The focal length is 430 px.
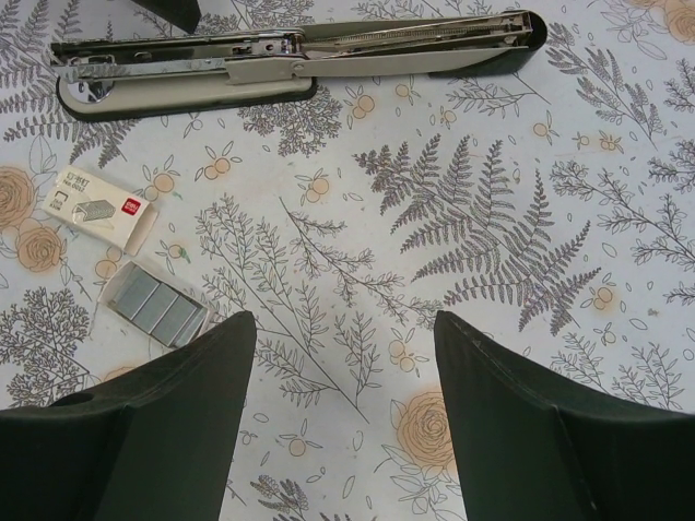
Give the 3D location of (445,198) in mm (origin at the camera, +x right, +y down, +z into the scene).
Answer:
(58, -37, 256)

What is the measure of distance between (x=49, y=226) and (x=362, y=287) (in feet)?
0.624

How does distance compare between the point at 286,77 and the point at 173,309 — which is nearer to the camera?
the point at 173,309

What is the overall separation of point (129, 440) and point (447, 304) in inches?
7.96

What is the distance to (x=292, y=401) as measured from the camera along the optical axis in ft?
0.780

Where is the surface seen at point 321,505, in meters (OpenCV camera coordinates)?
(-0.014, 0.132, 0.229)

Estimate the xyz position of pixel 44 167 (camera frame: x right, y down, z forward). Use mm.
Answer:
(-186, -57, 261)

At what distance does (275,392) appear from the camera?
0.782 ft

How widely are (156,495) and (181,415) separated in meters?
0.015

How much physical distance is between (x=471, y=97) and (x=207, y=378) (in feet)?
0.778

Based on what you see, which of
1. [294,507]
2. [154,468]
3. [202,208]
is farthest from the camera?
[202,208]

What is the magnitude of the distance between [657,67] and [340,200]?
21.8 cm

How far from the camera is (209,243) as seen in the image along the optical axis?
0.252 m

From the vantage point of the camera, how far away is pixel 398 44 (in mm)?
249

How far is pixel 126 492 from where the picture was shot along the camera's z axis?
0.216ft

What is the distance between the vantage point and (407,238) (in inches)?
9.93

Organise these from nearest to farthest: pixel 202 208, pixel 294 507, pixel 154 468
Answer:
pixel 154 468 → pixel 294 507 → pixel 202 208

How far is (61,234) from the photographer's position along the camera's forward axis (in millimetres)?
254

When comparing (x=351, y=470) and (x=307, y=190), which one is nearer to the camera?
(x=351, y=470)

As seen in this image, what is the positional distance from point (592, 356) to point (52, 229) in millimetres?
324

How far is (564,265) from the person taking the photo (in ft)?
0.817

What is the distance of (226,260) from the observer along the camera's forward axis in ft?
0.822

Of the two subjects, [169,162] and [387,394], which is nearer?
[387,394]
